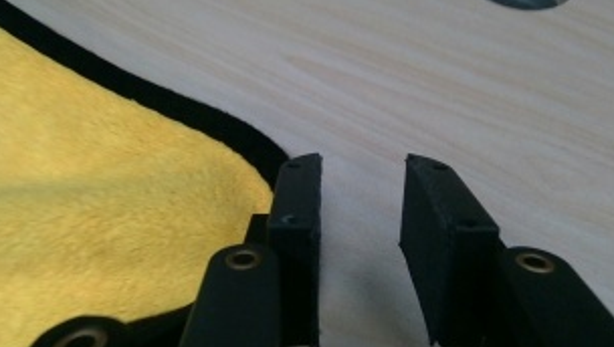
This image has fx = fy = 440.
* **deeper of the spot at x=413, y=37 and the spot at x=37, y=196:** The spot at x=413, y=37.
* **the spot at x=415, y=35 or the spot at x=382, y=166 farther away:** The spot at x=415, y=35.
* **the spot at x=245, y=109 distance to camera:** 160 mm.
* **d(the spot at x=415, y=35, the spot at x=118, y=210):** 128 mm.
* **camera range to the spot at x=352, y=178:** 144 mm.
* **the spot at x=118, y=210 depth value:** 133 mm.
